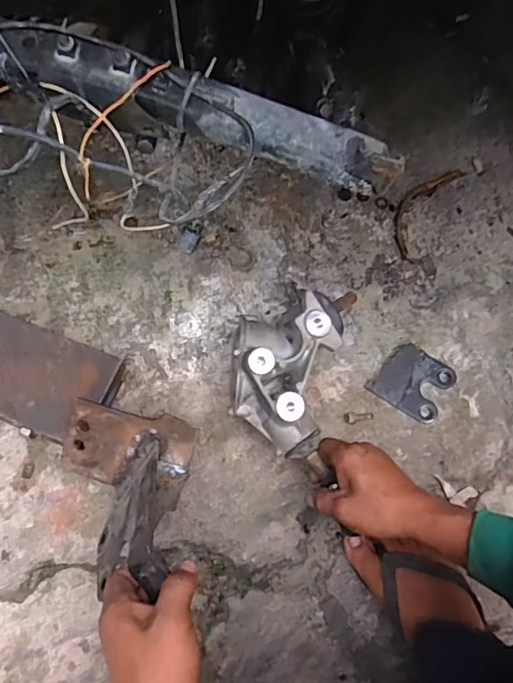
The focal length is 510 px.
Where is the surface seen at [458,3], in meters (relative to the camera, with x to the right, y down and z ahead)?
(0.367, -0.617, 0.934)

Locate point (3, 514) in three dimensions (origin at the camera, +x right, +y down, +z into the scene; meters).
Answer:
(-0.279, 0.192, 0.567)

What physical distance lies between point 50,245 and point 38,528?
35.9 cm

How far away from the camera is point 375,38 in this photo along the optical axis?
1005 mm

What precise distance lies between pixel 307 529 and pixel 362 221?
1.406 feet

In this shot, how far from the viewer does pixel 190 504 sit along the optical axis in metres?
0.59

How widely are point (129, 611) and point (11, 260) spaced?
48.1cm

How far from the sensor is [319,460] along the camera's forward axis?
535mm

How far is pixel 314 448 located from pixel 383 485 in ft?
0.29

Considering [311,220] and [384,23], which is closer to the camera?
[311,220]

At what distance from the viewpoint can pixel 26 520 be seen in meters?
0.57

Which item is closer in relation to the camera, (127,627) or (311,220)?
(127,627)

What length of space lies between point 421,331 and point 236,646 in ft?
1.46

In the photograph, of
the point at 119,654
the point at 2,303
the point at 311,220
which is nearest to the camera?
the point at 119,654

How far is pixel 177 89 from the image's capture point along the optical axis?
377mm

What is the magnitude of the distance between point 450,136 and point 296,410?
1.878ft

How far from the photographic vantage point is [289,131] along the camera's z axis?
0.38m

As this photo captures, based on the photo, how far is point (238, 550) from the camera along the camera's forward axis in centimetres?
59.6

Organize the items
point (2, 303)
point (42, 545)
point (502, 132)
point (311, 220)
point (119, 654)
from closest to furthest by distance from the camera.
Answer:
point (119, 654), point (42, 545), point (2, 303), point (311, 220), point (502, 132)

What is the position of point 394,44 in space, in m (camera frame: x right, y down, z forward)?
(0.272, -0.584, 1.008)

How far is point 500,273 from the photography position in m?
0.73

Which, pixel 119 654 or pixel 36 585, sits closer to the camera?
pixel 119 654

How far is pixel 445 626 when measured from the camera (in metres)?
0.46
